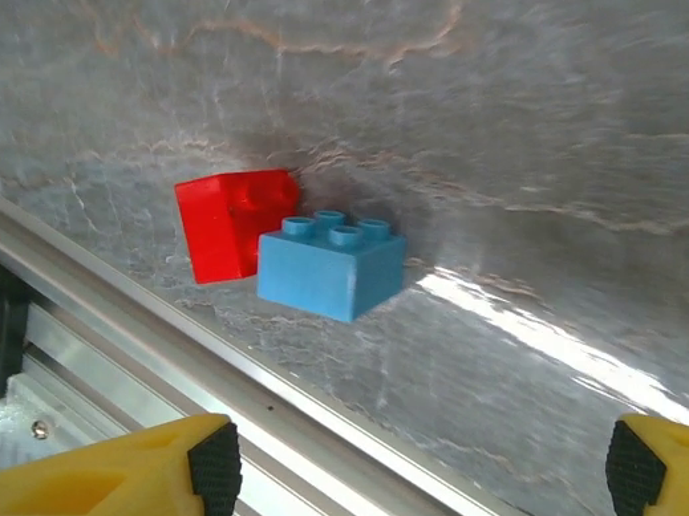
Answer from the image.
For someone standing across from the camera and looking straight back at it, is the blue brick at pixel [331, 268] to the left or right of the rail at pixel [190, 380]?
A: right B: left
B
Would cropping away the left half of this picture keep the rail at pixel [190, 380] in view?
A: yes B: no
B
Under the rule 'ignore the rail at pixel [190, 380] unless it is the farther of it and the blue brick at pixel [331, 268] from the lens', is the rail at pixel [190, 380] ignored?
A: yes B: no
B
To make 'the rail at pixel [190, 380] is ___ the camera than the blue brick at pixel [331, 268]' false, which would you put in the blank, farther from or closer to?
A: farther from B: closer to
B
